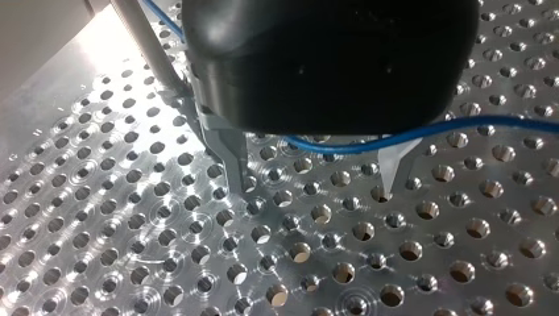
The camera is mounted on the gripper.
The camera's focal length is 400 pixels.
Straight-line distance, the point at (435,144) to the point at (182,177)? Give it in inches. Return JSON.
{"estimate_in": 4.9}
What distance separates the point at (182,177) from the camera? Give it in inches. Return JSON.
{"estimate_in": 8.1}
What depth does the camera see the point at (447,215) at? Give it in inches. Return JSON.
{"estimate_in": 6.6}
As seen in the photo, which lies farther from the camera: the point at (54,183) or the point at (435,144)? Return JSON.
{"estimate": "point at (54,183)"}
How far is the point at (161,242) from me, looking through this camera? Give it in inches. Return JSON.
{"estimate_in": 7.4}
So is the point at (36,258) further from the camera than 6 inches, would you say? Return JSON.
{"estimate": true}
Are the camera and the point at (236,250) separated by more than 3.7 inches? Return JSON.
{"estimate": true}
From the point at (236,250), how far is the point at (161,242)? Give it in inches. Return JSON.
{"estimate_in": 1.5}
